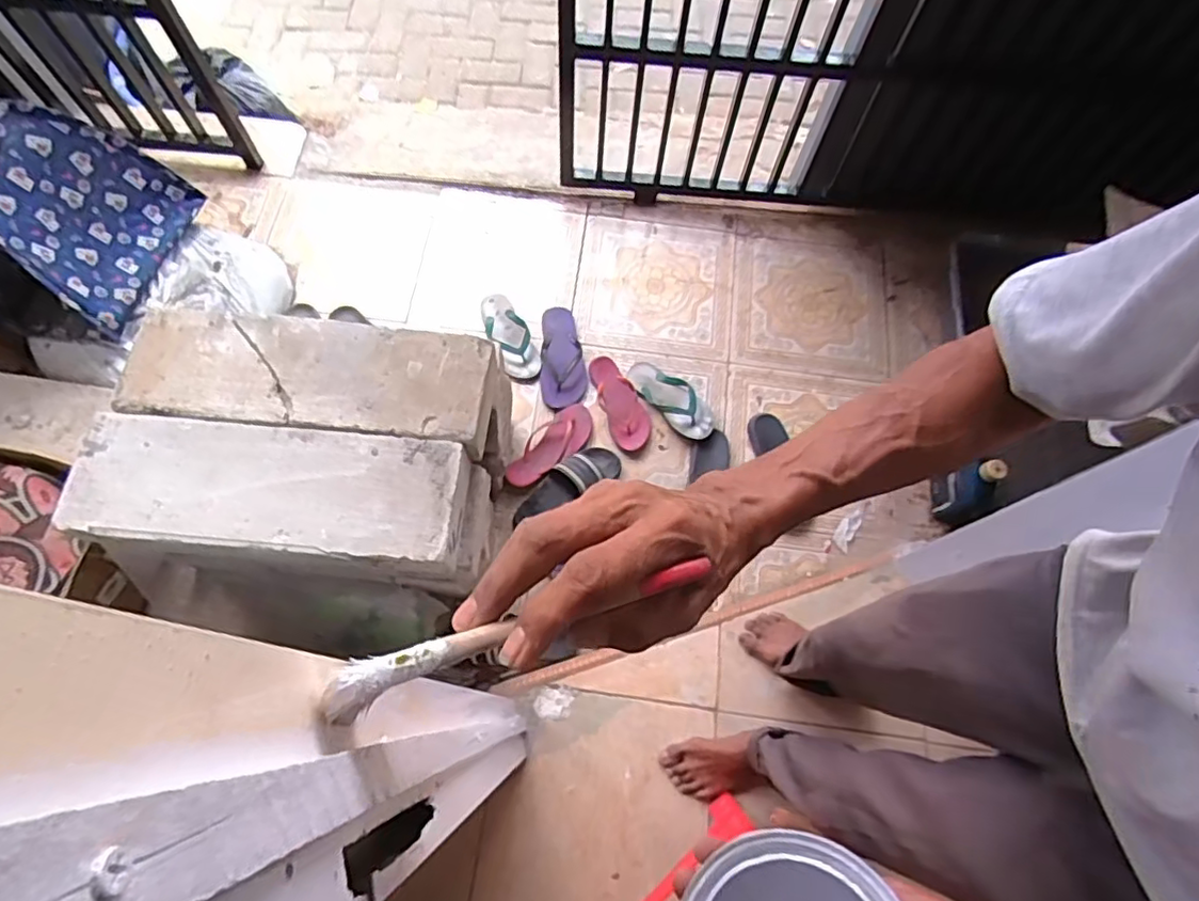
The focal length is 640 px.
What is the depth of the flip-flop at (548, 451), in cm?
143.7
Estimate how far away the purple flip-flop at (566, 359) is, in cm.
151.5
